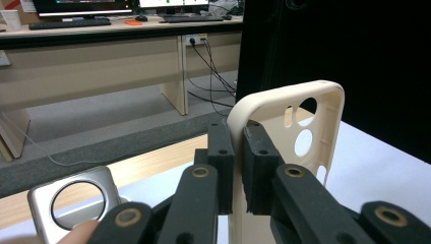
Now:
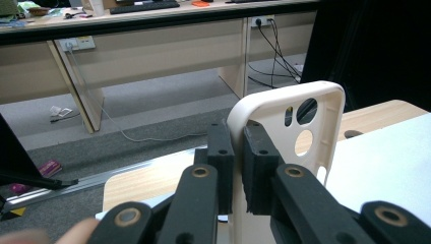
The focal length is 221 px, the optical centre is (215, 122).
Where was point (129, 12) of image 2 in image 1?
[53, 28]
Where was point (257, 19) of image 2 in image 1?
[191, 38]
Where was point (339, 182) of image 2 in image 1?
hidden
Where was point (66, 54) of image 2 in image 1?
out of view
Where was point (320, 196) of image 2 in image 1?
on the gripper
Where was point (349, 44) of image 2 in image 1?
[271, 61]
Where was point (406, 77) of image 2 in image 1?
hidden
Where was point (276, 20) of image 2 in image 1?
[209, 40]
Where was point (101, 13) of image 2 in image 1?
[17, 28]
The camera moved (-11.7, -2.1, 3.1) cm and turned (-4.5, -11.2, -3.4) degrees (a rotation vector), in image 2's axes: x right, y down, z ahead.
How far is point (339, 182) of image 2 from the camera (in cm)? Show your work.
In image 1: hidden, so can't triangulate
Depth by eye ≈ 38.0 cm
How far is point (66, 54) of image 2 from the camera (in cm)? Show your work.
In image 1: out of view, so can't triangulate
Depth by eye ≈ 131.6 cm
